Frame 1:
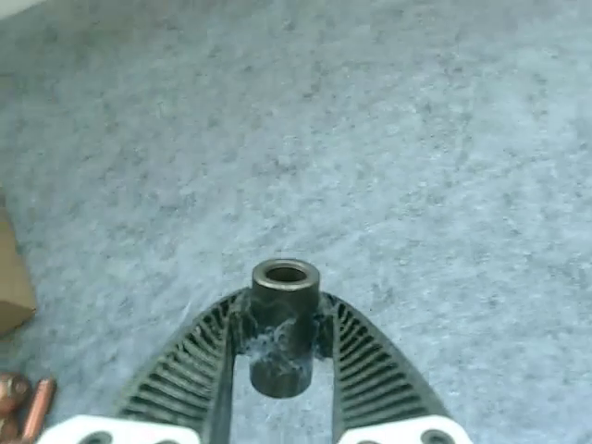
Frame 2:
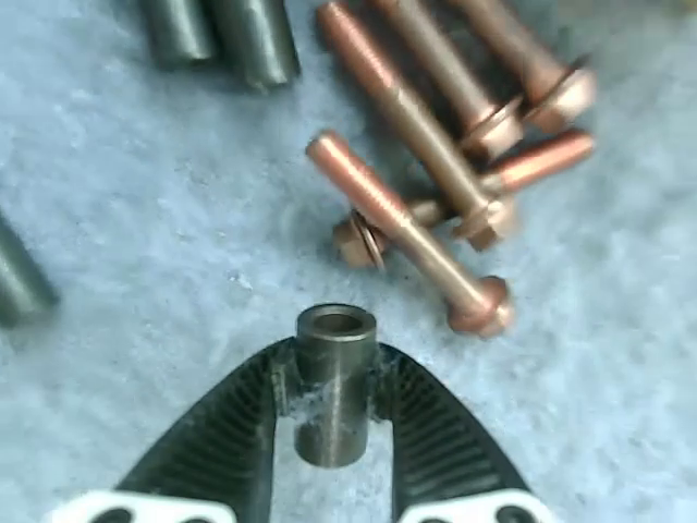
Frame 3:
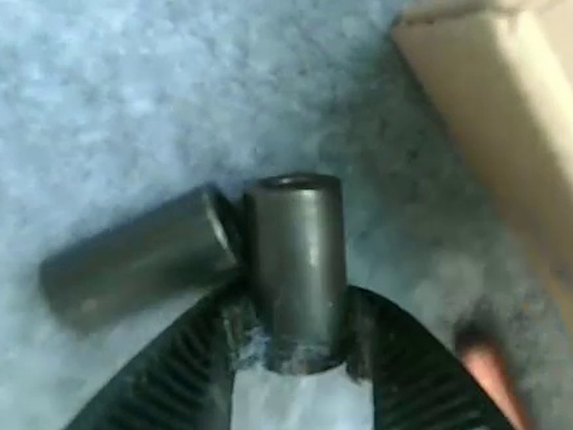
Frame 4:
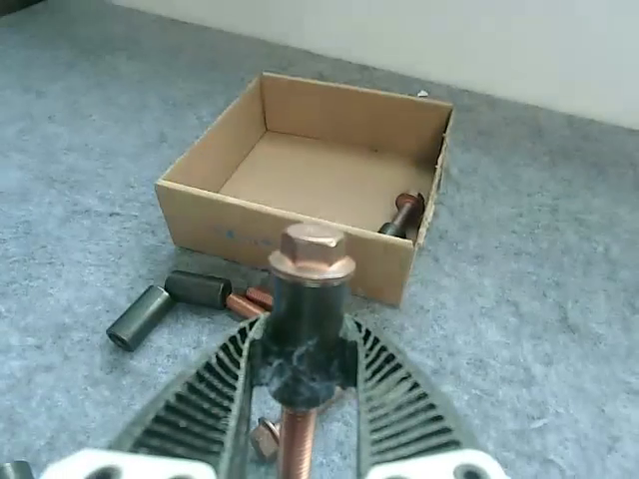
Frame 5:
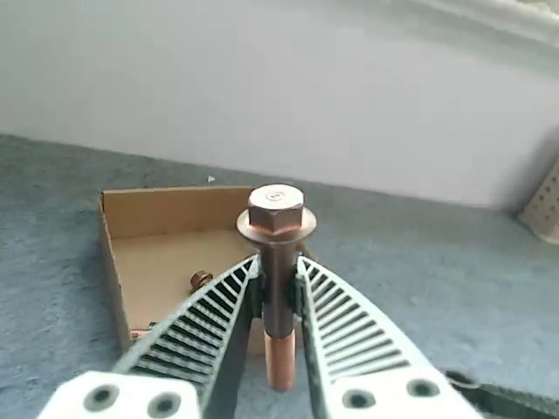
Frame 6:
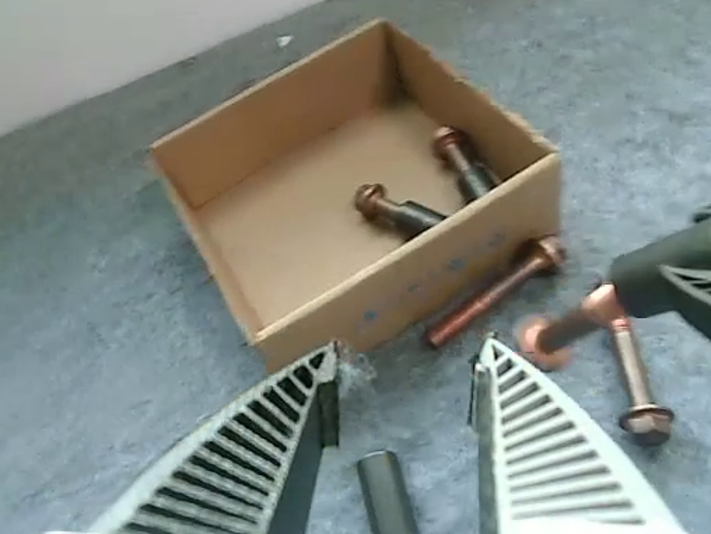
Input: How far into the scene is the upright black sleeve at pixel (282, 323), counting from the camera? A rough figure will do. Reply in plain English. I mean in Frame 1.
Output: The upright black sleeve at pixel (282, 323) has a depth from the camera of 106 millimetres.
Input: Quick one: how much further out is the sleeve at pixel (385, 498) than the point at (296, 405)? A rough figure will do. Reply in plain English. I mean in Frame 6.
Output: Relative to the point at (296, 405), the sleeve at pixel (385, 498) is further back by 128 millimetres.
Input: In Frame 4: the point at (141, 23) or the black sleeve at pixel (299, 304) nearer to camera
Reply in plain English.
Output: The nearer to the camera, of the point at (141, 23) and the black sleeve at pixel (299, 304), is the black sleeve at pixel (299, 304).
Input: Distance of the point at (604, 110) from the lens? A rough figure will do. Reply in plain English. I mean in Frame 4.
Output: As far as I can tell, the point at (604, 110) is 391 millimetres from the camera.
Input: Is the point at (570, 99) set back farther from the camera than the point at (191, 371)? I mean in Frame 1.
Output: Yes
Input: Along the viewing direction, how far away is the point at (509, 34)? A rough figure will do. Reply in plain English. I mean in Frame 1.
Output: The point at (509, 34) appears at a camera distance of 264 millimetres.
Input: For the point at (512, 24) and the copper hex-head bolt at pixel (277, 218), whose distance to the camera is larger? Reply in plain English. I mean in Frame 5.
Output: As for the point at (512, 24) and the copper hex-head bolt at pixel (277, 218), the farther away is the point at (512, 24).
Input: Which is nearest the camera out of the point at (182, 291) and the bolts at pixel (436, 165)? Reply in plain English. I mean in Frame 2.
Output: Out of the point at (182, 291) and the bolts at pixel (436, 165), closest to the camera is the bolts at pixel (436, 165).
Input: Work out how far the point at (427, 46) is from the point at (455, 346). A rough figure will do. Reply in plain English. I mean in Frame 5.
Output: As the crow flies, the point at (427, 46) to the point at (455, 346) is 323 millimetres.
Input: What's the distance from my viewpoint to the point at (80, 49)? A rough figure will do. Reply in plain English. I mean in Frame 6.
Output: The point at (80, 49) is at a depth of 445 millimetres.
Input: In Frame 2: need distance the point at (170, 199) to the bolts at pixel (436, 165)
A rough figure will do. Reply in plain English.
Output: Measured point to point, the point at (170, 199) and the bolts at pixel (436, 165) are 77 millimetres apart.
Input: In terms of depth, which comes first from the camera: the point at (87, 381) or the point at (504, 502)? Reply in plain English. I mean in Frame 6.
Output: Looking at the point at (87, 381) and the point at (504, 502), what sits nearer the lens is the point at (504, 502).
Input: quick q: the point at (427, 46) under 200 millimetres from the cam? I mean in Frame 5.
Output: No
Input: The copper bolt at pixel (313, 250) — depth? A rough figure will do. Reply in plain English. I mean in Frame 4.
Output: The distance from the camera to the copper bolt at pixel (313, 250) is 101 millimetres.
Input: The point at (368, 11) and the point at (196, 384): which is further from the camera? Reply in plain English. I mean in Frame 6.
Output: From the camera's viewpoint, the farther of the point at (368, 11) and the point at (196, 384) is the point at (368, 11).
